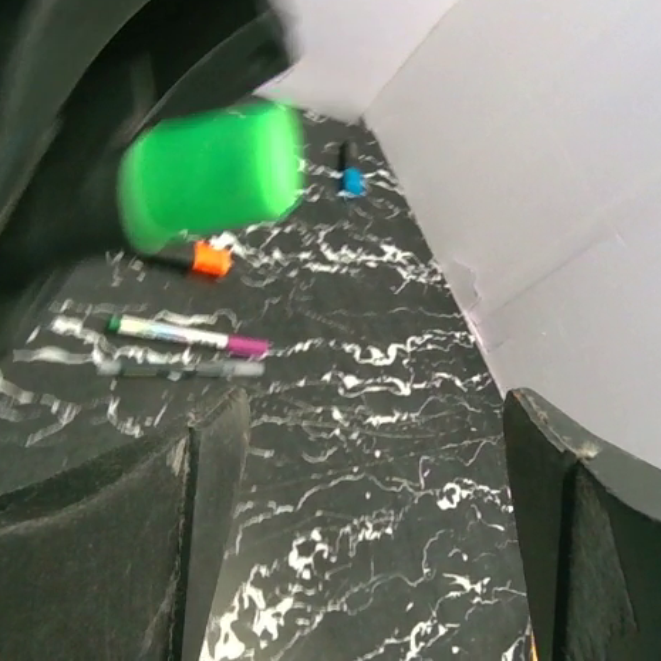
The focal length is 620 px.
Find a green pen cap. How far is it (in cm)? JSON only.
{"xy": [211, 178], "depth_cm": 12.3}
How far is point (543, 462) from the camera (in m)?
0.106
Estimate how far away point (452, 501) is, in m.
0.645
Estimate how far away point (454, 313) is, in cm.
84.0
